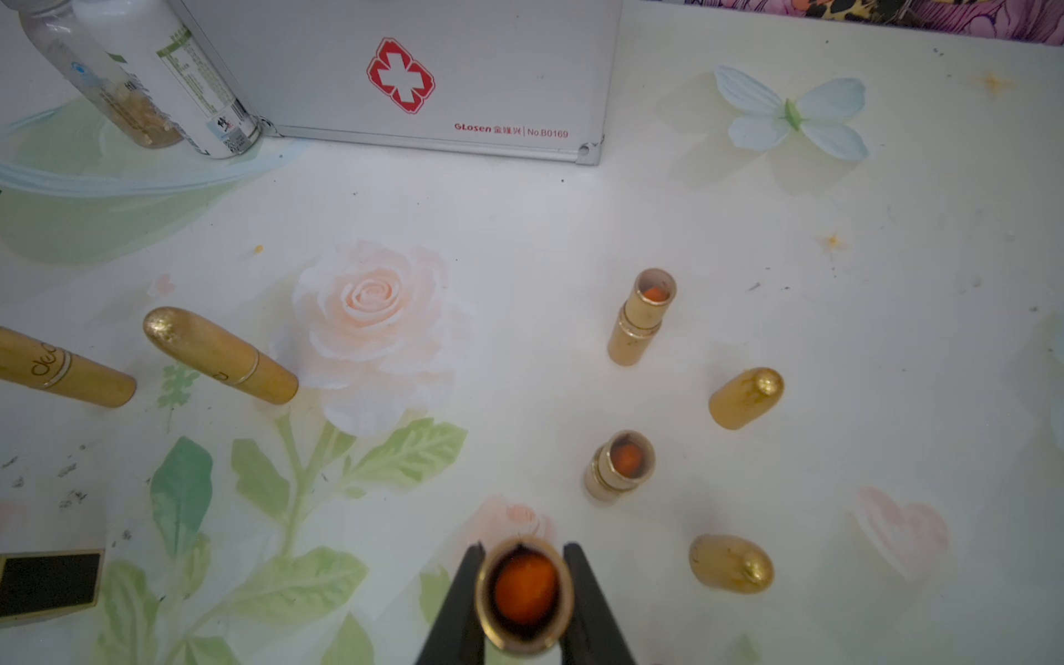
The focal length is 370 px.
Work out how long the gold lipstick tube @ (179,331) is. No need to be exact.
3 inches

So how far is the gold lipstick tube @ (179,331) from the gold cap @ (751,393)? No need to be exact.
9 inches

